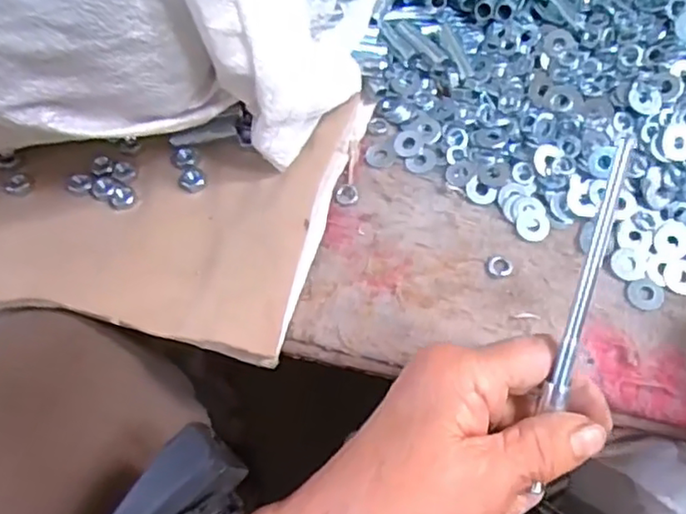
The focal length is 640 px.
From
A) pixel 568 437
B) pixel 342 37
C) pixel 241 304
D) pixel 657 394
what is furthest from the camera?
pixel 342 37

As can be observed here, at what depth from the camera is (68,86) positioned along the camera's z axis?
29.6 centimetres

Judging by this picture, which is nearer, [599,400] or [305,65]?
[599,400]

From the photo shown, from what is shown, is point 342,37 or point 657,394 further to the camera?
point 342,37

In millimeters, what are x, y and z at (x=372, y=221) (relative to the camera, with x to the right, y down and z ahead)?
(17, -20, 371)

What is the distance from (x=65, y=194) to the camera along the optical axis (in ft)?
1.28

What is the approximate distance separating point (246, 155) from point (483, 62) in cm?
16.5

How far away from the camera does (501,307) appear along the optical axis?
1.118 ft

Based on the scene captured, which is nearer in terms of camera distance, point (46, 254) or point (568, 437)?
point (568, 437)

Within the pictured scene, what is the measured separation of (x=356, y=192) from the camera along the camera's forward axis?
14.99 inches

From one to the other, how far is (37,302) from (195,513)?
0.17 m

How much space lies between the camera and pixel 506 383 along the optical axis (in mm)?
247

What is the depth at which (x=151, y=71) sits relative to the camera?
308 millimetres

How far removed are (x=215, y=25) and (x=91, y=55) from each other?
5.5 cm

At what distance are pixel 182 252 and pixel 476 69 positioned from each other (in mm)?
219

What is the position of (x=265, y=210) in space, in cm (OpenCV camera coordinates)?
(-4.4, -2.7, 37.0)

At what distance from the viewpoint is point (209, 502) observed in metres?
0.24

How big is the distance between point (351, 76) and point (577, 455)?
0.797ft

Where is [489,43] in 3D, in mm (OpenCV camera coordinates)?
(97, -141, 421)

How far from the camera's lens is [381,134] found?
402 mm

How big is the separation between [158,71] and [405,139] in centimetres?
15.4

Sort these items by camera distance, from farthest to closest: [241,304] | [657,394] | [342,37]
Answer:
[342,37], [241,304], [657,394]

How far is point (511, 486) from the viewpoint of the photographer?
0.23 metres
